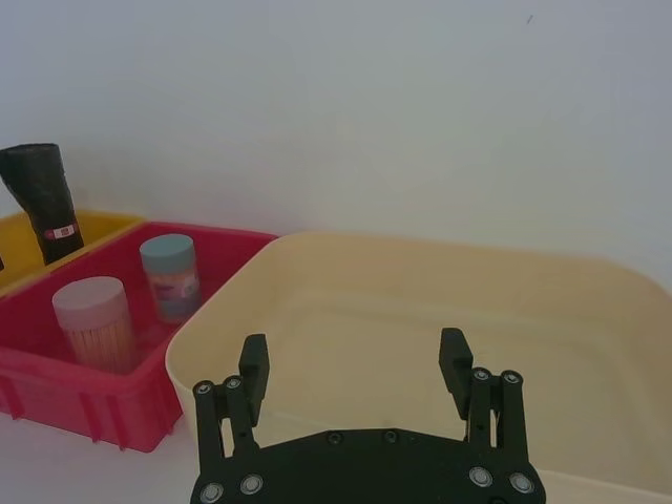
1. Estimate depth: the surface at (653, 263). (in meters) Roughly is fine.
0.38
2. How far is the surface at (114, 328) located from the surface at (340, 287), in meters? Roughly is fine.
0.22
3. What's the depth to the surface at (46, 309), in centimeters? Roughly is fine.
37
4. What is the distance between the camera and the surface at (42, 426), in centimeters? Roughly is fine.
31
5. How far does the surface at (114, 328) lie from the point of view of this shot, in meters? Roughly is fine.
0.32
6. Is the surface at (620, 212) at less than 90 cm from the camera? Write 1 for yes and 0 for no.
1
